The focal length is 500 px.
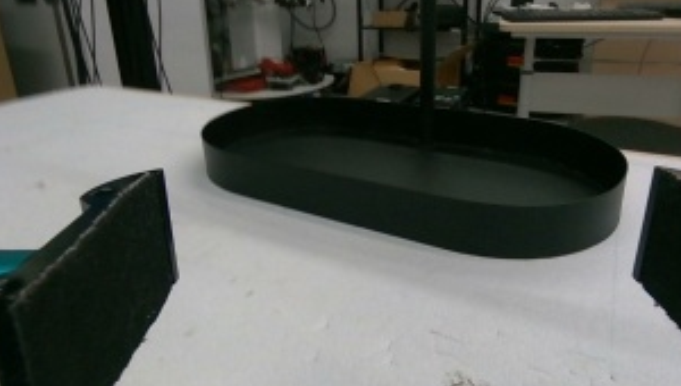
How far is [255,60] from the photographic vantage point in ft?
9.544

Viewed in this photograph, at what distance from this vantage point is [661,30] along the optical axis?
1179 mm

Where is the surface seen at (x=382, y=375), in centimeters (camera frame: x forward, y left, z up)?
(18.0, -1.5, -6.6)

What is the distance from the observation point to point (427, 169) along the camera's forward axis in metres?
0.367

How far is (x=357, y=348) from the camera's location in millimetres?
194

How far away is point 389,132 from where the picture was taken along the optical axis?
42.8 centimetres

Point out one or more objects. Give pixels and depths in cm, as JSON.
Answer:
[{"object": "tray", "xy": [416, 175], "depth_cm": 35.5}]

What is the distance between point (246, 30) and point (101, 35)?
1311 millimetres

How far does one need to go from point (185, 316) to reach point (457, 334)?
0.375ft

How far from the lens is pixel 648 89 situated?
5.386 feet

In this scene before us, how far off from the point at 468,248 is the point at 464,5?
2837 mm

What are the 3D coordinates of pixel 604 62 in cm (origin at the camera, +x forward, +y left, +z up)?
(229.3, -126.4, 62.4)

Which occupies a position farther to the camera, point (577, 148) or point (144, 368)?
point (577, 148)

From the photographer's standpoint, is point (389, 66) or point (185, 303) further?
point (389, 66)

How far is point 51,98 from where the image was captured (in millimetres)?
622

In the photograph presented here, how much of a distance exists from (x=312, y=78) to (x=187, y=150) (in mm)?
2617

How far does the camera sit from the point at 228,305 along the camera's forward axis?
0.726ft

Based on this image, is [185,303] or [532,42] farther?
[532,42]
